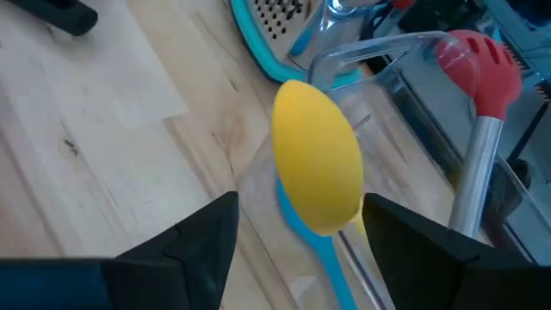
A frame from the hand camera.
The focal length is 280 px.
[request] Please estimate how far the blue spoon at (323,250) lies ahead of the gripper tips along its pointing axis. In cm, please.
[reply] About 6.9 cm
[request] The gripper must shift which way to line up with the blue spoon at (323,250), left or right?
[reply] Right
[request] to reach the red slotted spoon at (481,61) do the jaws go right? Return a boolean.
[reply] True
[request] To get the tool pointing straight at the yellow spoon at (318,168), which way do I go and by how much, in cm?
[reply] 0.2 cm to the right, 2.4 cm up
[request] How far forward, along the gripper's axis, is the red slotted spoon at (481,61) from the tips of the jaws, in cm?
[reply] About 12.1 cm
[request] Looking at the wrist camera feed, what's the up/down separation between the red slotted spoon at (481,61) and the gripper's pointing line, in cm?
[reply] 4.9 cm up
[request] In the wrist camera, up or down from the end effector centerline, how far is the blue spoon at (323,250), in cm?
[reply] 7.8 cm down
